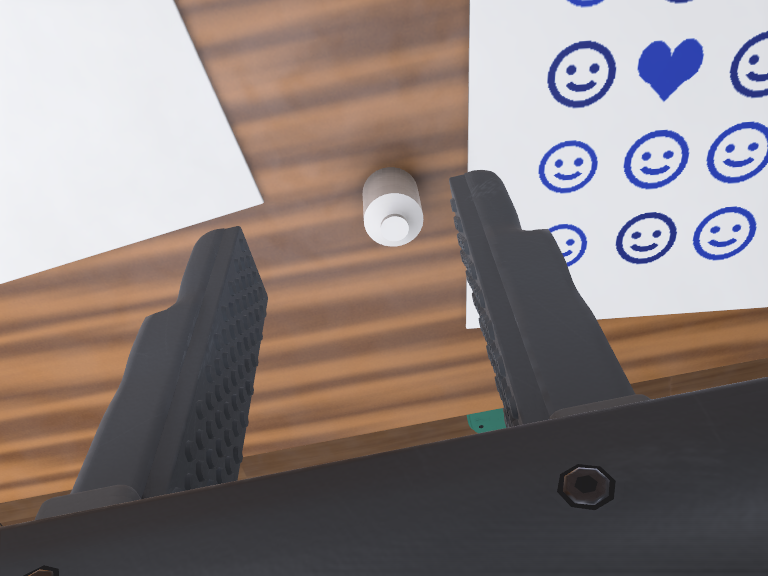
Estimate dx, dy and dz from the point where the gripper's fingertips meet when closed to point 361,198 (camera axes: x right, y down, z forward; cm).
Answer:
(-0.8, -4.8, 29.7)

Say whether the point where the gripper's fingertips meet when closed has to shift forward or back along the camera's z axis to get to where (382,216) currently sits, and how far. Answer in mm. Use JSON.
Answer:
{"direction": "forward", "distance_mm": 254}

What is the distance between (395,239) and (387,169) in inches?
2.08

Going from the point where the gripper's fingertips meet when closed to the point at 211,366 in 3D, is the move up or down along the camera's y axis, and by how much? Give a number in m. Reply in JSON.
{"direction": "down", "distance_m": 0.023}

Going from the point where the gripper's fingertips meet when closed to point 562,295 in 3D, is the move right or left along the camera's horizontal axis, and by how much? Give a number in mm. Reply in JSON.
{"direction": "right", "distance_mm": 33}

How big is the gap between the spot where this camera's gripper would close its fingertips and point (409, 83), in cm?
28.1

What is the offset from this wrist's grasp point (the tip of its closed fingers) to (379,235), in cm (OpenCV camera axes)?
(0.4, -2.1, 26.3)

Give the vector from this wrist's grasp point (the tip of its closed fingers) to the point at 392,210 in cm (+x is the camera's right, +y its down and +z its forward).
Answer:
(1.2, -3.5, 25.2)

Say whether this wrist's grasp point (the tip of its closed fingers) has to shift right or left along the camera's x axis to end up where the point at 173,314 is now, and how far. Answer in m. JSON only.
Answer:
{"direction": "left", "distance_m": 0.031}

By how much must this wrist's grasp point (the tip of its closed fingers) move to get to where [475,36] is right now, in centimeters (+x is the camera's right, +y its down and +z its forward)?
(5.9, -13.3, 24.2)

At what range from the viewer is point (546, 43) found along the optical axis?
0.40 metres

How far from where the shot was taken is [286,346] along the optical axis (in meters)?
0.51

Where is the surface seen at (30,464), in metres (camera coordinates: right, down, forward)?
(-0.290, 0.145, 0.564)

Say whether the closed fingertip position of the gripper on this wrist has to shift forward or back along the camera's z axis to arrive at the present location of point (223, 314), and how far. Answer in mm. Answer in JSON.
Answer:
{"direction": "back", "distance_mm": 28}

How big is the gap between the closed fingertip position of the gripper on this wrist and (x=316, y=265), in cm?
32.5

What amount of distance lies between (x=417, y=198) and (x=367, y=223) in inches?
1.35

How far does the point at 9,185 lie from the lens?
0.43 metres

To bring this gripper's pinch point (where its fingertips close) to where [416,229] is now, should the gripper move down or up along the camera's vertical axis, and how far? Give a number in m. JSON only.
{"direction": "up", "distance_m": 0.025}

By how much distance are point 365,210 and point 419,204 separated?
33 mm

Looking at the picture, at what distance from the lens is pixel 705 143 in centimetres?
43.6
